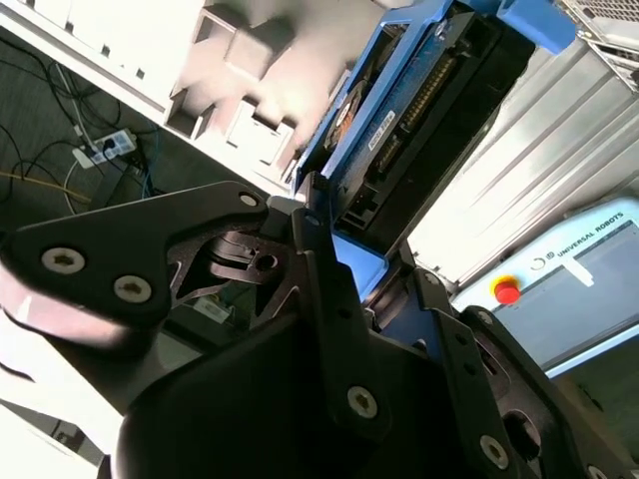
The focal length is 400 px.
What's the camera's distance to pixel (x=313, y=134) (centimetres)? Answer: The camera is 44.2 cm from pixel (x=313, y=134).
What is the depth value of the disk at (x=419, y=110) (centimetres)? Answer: Around 12.1 cm.
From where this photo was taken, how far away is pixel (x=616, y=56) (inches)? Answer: About 13.7 in.
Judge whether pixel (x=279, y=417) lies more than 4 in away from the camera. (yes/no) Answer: no
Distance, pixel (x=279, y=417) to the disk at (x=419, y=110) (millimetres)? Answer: Roughly 97 mm in a straight line.
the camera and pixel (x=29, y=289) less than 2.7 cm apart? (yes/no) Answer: no
